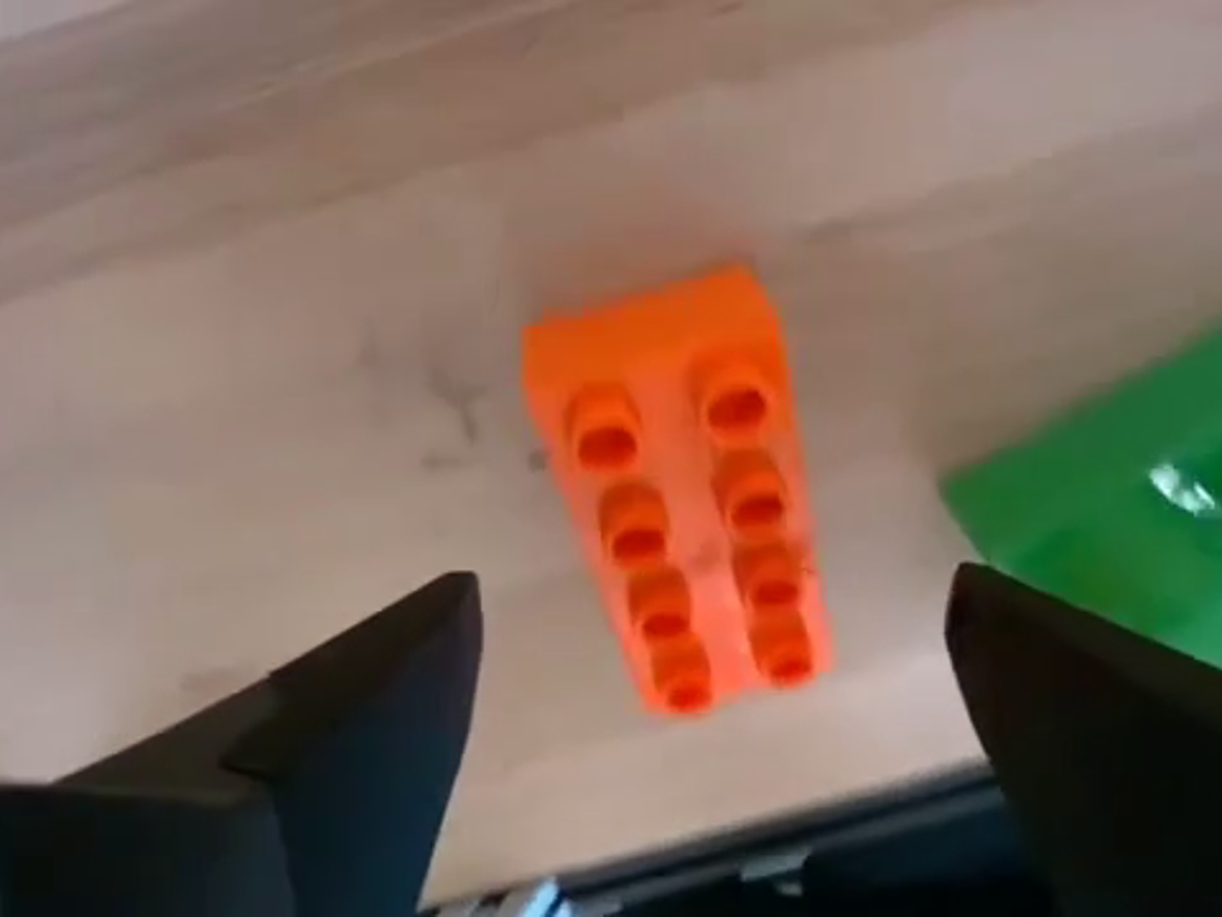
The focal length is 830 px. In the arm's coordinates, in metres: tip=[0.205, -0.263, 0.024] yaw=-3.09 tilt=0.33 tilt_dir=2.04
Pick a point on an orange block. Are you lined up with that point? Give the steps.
Orange block: pixel (683, 480)
Spot straight below the gripper: (676, 504)
Error right in the image ≈ 0.001 m
Error up in the image ≈ 0.004 m
Image right, in the arm's axes = (cos(yaw), sin(yaw)) = (cos(-3.09), sin(-3.09)) = (-0.999, -0.052)
Image up, in the arm's axes = (-sin(yaw), cos(yaw)) = (0.052, -0.999)
Move = error right · image right + error up · image up = 0.001 · (-0.999, -0.052) + 0.004 · (0.052, -0.999) = (-0.001, -0.004) m
Goal = tip + move = (0.205, -0.263) + (-0.001, -0.004) = (0.204, -0.267) m
Distance to move = √((-0.001)² + (-0.004)²) = 0.004 m
Lined up (within 0.02 m)? 0.004 < 0.02, so yes
